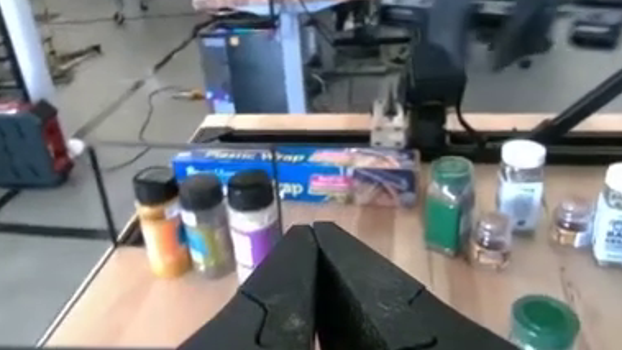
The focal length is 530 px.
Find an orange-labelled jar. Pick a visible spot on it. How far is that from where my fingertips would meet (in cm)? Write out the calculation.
Where the fingertips would meet: at (307, 247), depth ≈ 11.0 cm
Orange-labelled jar: at (153, 181), depth ≈ 51.8 cm
Forward = object depth - fingertip depth = 51.8 - 11.0 = 40.8 cm
Right of the fingertips ≈ -11.2 cm
Down from the fingertips ≈ 0.7 cm
Straight-line distance = sqrt(forward^2 + right^2 + down^2) = sqrt(40.8^2 + (-11.2)^2 + 0.7^2) = 42.3 cm
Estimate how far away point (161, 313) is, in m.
0.513
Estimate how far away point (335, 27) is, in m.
3.107
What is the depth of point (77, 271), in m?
1.908
